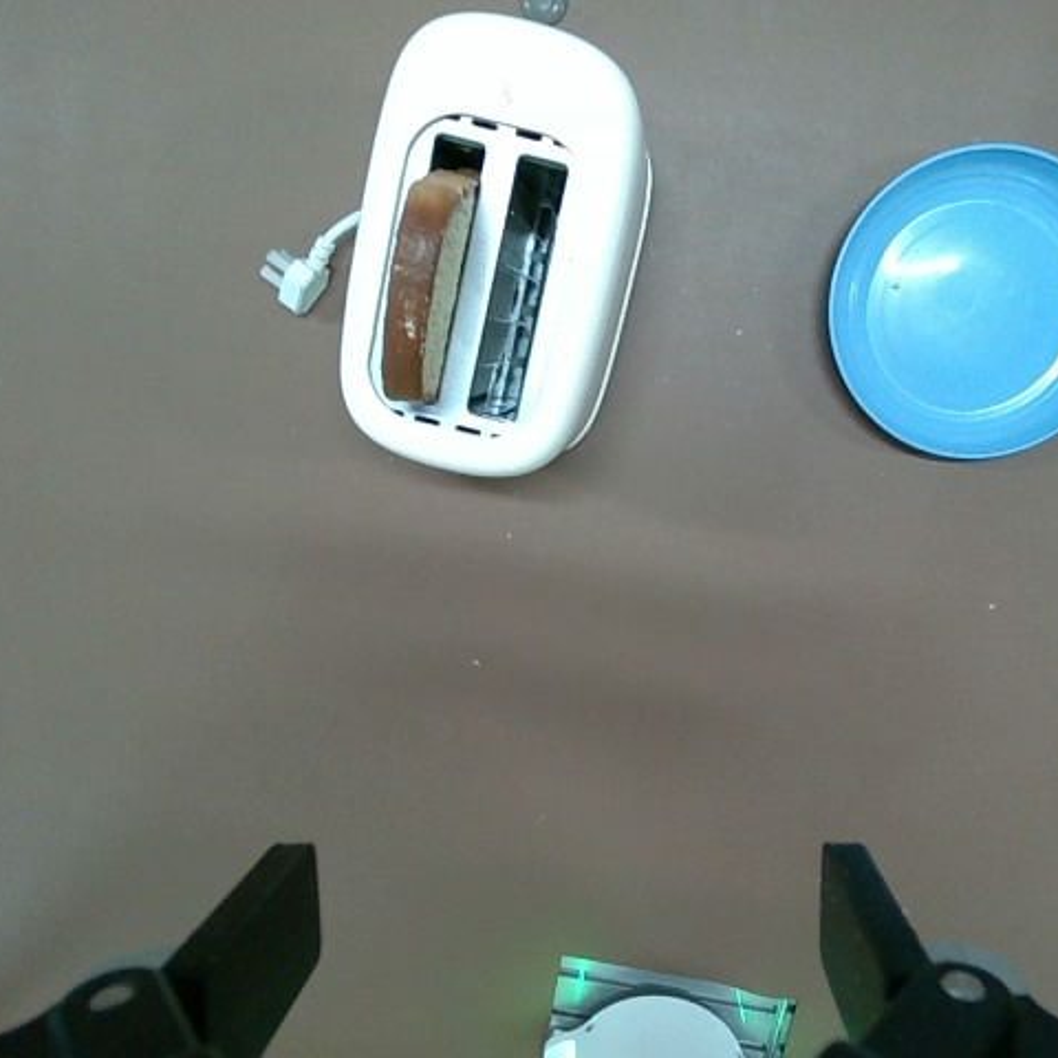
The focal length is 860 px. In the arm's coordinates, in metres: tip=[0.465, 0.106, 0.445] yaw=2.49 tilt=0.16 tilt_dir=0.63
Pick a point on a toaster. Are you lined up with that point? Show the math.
Toaster: at (499, 98)
Where the gripper would land: (640, 473)
Offset right in the picture ≈ -0.058 m
Offset up in the picture ≈ 0.208 m
Picture right, in the arm's axes = (cos(yaw), sin(yaw)) = (cos(2.49), sin(2.49)) = (-0.795, 0.606)
Picture up, in the arm's axes = (-sin(yaw), cos(yaw)) = (-0.606, -0.795)
Move = offset right · picture right + offset up · picture up = -0.058 · (-0.795, 0.606) + 0.208 · (-0.606, -0.795) = (-0.080, -0.201) m
Target = tip + move = (0.465, 0.106) + (-0.080, -0.201) = (0.385, -0.095) m
Distance to move = √((-0.080)² + (-0.201)²) = 0.216 m
Lined up (within 0.02 m)? 0.216 ≥ 0.02, so no
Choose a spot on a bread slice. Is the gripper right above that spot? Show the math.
Bread slice: at (430, 247)
Where the gripper would land: (640, 473)
Offset right in the picture ≈ -0.079 m
Offset up in the picture ≈ 0.135 m
Picture right, in the arm's axes = (cos(yaw), sin(yaw)) = (cos(2.49), sin(2.49)) = (-0.795, 0.606)
Picture up, in the arm's axes = (-sin(yaw), cos(yaw)) = (-0.606, -0.795)
Move = offset right · picture right + offset up · picture up = -0.079 · (-0.795, 0.606) + 0.135 · (-0.606, -0.795) = (-0.019, -0.155) m
Target = tip + move = (0.465, 0.106) + (-0.019, -0.155) = (0.446, -0.049) m
Distance to move = √((-0.019)² + (-0.155)²) = 0.156 m
Lined up (within 0.02 m)? 0.156 ≥ 0.02, so no
